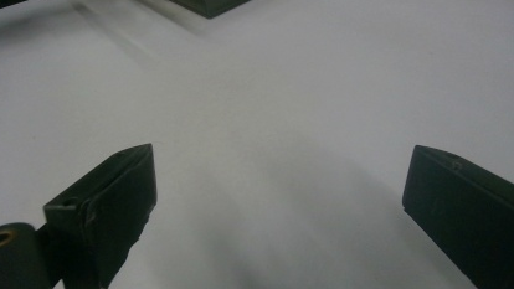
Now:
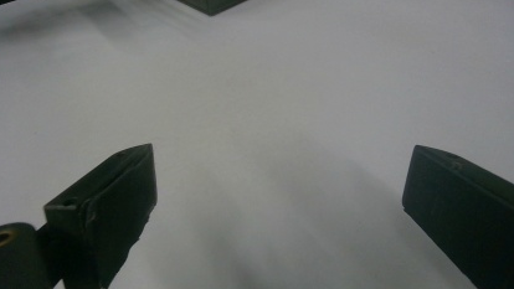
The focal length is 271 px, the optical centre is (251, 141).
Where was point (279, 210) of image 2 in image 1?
[280, 211]
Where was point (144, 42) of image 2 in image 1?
[143, 44]
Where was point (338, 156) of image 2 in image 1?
[338, 158]
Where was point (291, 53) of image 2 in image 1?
[290, 55]
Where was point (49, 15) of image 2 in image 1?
[47, 17]
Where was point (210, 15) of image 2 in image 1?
[208, 18]
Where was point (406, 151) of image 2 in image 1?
[406, 152]
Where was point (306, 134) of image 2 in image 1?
[305, 135]
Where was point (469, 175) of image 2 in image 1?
on the gripper
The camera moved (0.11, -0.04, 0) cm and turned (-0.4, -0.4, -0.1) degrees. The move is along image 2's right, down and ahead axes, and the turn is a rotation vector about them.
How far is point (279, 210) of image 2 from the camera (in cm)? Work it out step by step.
Match in image 1: (280, 211)
Lens distortion: small
Corrected for the turn = (280, 211) rotated by (0.4, 0.4, 0.1) degrees = (282, 209)
Parallax in x = 282 − 279 = 3 px, too small to triangulate
Depth ≈ 14.9 cm
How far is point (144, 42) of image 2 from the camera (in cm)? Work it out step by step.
Match in image 1: (143, 44)
Lens distortion: small
Corrected for the turn = (143, 44) rotated by (0.4, 0.4, 0.1) degrees = (145, 42)
Parallax in x = 145 − 144 = 1 px, too small to triangulate
Depth ≈ 28.8 cm
